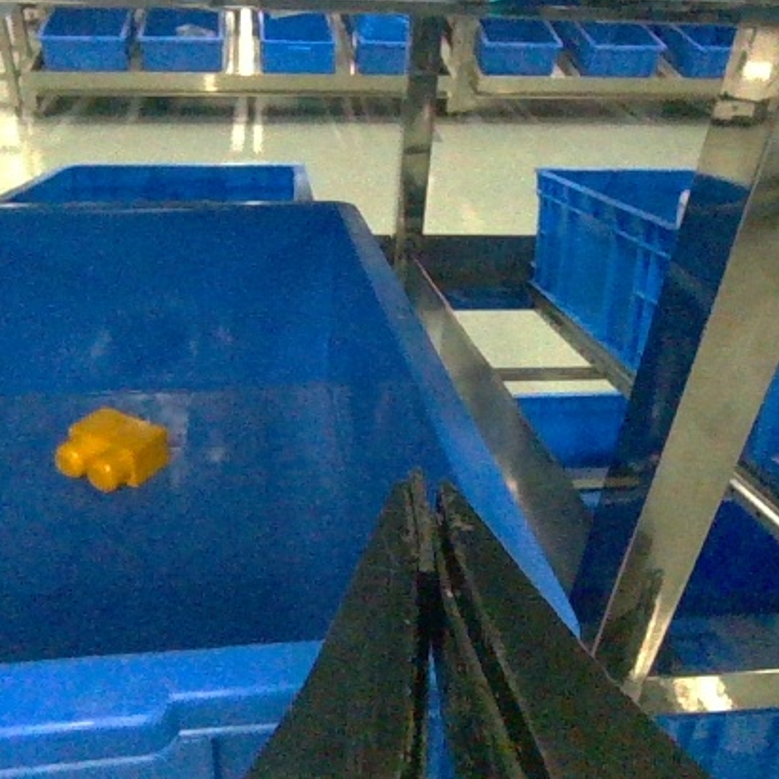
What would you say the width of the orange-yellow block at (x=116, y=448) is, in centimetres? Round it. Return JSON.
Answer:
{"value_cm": 7}
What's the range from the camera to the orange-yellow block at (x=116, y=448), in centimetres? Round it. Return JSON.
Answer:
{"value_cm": 54}
